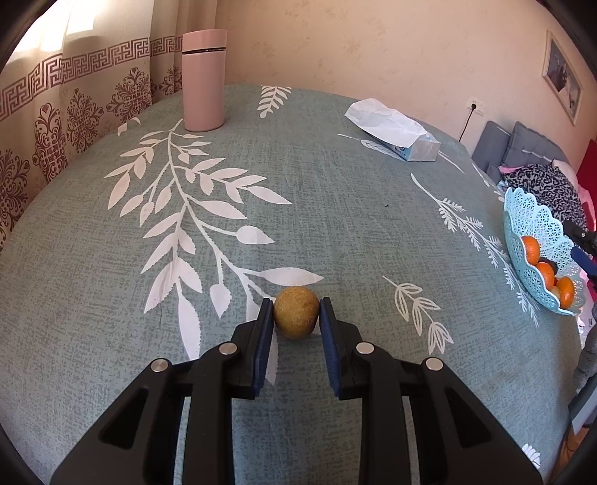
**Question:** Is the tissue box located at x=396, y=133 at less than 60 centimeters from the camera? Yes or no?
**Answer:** yes

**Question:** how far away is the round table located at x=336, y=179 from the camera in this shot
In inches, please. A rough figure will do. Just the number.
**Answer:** 10

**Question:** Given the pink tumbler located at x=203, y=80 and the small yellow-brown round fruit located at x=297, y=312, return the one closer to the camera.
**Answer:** small yellow-brown round fruit

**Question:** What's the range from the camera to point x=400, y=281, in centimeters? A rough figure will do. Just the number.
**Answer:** 17

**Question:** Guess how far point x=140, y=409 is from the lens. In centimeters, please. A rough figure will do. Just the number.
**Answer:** 5

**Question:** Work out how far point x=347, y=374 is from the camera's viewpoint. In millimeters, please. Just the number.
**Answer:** 68

